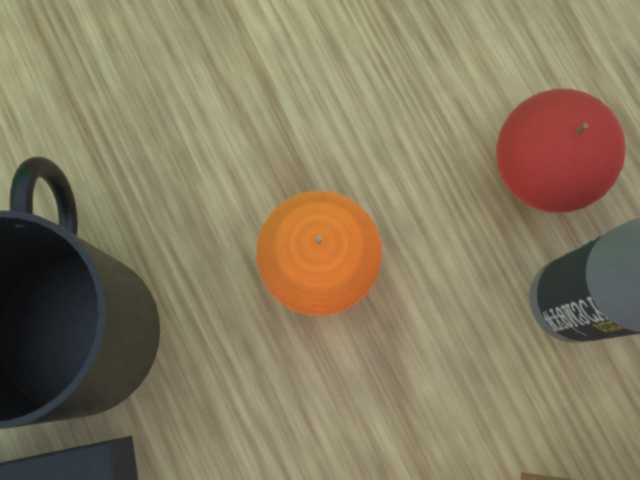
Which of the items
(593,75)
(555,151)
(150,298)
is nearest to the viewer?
(555,151)

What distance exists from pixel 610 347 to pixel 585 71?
0.534ft

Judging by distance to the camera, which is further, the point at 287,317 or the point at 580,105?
the point at 287,317

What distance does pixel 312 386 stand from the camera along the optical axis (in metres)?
0.405

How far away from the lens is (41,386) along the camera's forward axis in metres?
0.401

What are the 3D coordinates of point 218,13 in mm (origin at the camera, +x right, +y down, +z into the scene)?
(-62, -137, 447)

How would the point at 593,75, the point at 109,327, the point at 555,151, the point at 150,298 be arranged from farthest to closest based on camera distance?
1. the point at 593,75
2. the point at 150,298
3. the point at 555,151
4. the point at 109,327

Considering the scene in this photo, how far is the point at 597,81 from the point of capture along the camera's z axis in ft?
1.437

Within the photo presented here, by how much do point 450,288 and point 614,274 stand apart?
0.123 m

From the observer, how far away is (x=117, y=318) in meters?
0.324

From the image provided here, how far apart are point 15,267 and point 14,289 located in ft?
0.080

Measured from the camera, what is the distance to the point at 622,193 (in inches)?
16.73

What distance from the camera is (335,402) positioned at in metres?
0.403

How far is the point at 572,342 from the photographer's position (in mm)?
408

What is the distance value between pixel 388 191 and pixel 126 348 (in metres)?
0.172

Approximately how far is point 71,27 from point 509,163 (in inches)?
10.67

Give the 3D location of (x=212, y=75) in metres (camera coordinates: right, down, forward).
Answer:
(-0.064, -0.098, 0.439)

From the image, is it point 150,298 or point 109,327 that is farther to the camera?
point 150,298

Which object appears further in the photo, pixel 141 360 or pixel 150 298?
pixel 150 298

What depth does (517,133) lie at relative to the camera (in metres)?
0.380

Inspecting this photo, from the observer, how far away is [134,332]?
35.5cm

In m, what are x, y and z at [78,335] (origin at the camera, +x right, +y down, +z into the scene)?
(-0.133, 0.053, 0.406)

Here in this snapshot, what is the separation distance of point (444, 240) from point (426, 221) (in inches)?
0.59
